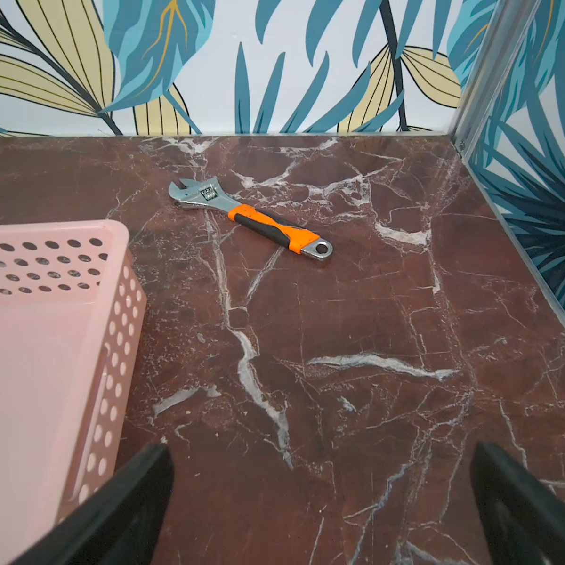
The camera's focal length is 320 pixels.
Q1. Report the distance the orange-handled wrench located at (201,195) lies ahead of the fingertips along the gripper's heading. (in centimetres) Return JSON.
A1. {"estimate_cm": 29.9}

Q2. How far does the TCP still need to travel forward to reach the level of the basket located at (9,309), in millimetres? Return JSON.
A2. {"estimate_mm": 167}

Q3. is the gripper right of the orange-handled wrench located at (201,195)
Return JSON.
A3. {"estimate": true}

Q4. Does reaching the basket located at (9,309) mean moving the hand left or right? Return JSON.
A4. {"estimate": "left"}

